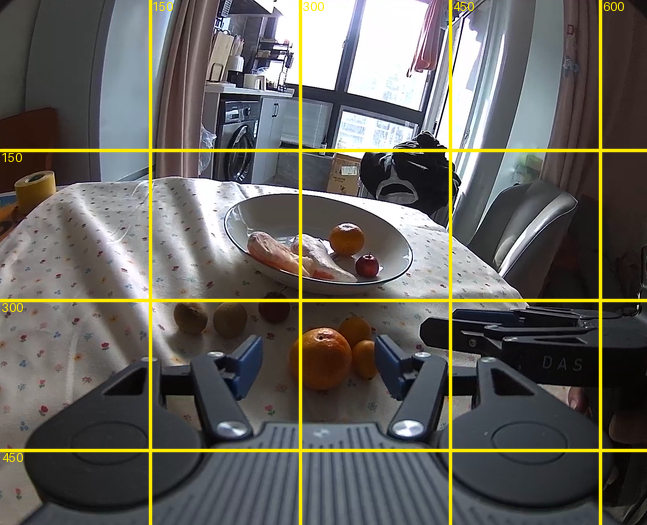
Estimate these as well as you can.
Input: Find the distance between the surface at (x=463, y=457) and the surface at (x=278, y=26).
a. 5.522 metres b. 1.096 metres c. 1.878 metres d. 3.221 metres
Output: d.
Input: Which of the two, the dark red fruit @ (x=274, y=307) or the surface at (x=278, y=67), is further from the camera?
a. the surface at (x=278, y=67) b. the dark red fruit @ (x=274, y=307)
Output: a.
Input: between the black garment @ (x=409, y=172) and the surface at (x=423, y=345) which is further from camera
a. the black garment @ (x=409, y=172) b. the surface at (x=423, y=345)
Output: a.
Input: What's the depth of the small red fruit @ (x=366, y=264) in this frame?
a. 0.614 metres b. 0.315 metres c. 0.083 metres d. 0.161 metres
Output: b.
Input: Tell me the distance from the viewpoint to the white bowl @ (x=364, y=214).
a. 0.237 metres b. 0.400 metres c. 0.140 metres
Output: b.
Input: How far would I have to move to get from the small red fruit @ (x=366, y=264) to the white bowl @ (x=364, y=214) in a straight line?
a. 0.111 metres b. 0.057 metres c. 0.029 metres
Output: a.
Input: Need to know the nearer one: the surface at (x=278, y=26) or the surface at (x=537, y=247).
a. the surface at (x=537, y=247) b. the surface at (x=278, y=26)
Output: a.
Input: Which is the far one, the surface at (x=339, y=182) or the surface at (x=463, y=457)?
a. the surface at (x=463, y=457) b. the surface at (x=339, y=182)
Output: b.
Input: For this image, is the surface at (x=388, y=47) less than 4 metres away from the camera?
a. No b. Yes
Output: b.
